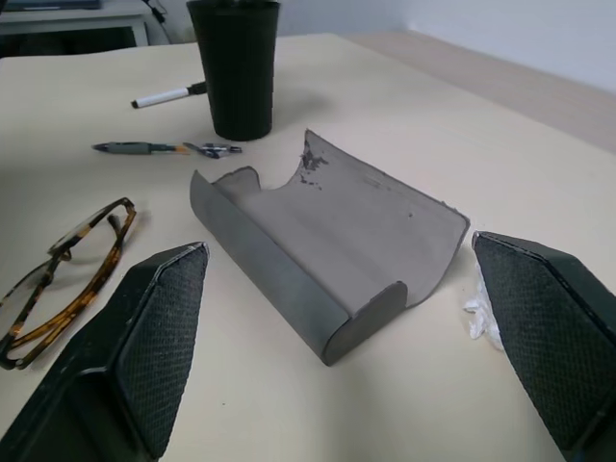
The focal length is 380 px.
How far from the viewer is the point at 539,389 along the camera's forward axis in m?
0.073

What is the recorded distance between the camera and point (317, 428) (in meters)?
0.158

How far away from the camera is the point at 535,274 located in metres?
0.073

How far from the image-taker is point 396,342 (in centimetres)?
19.3

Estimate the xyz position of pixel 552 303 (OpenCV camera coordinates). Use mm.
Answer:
(45, 13, 69)

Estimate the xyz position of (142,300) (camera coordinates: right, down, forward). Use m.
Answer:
(-0.028, 0.012, 0.066)

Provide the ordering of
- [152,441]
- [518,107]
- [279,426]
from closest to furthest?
[152,441], [279,426], [518,107]

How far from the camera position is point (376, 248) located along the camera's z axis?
237mm

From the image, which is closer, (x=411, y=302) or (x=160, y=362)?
(x=160, y=362)

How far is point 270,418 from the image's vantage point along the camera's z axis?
6.34 inches

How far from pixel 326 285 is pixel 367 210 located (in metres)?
0.065

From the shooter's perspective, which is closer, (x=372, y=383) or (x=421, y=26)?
(x=372, y=383)

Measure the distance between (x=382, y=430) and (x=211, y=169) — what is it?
24.6cm

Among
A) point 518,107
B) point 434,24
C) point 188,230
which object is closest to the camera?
point 188,230

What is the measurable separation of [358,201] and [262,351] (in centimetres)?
12.2

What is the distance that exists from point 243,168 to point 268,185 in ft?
0.124

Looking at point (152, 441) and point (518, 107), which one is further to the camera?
point (518, 107)

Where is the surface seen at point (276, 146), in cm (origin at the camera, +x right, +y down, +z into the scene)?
(-2.7, -8.2, 36.6)

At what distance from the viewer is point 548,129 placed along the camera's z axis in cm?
40.7

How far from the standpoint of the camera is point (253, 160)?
344 mm

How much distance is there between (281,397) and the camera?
16.8cm

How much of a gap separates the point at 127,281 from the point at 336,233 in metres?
0.191
